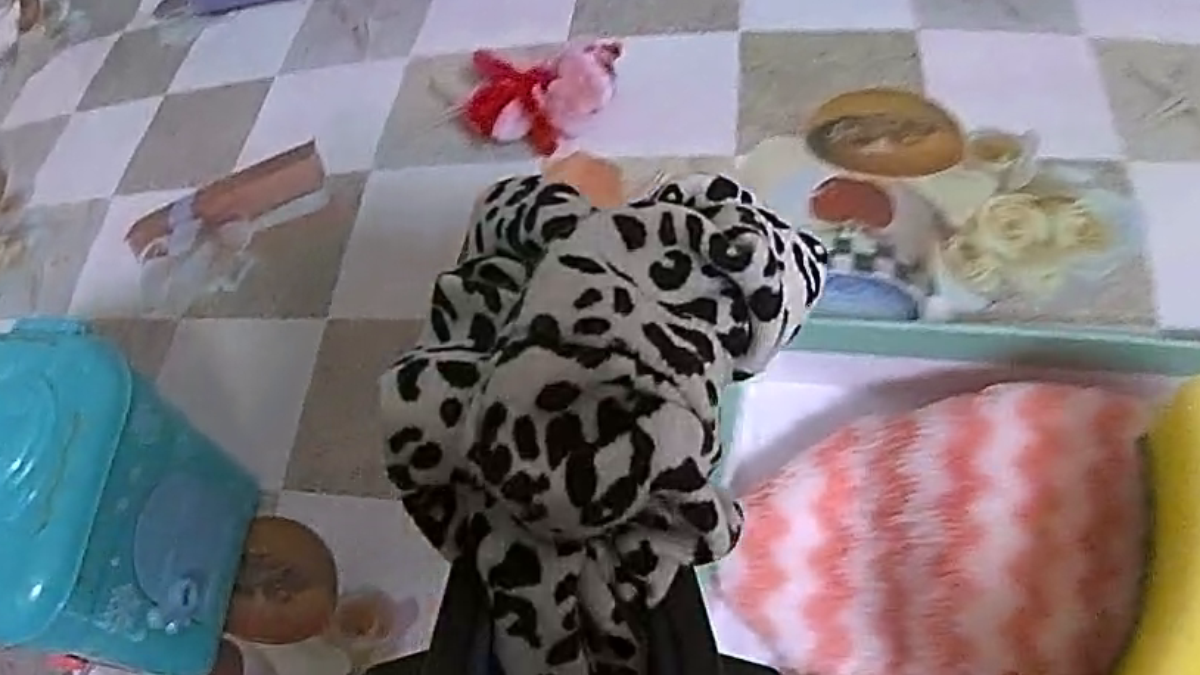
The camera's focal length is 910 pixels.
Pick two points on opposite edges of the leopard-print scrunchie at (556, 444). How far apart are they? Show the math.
Physical span ~ 4.5 cm
Edge pixels: (417, 348), (737, 522)
Span in the image = sqrt((737 - 417)**2 + (522 - 348)**2) = 364 px
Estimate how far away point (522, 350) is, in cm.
10.2
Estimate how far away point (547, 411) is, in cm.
10.0
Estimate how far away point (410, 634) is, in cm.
24.0
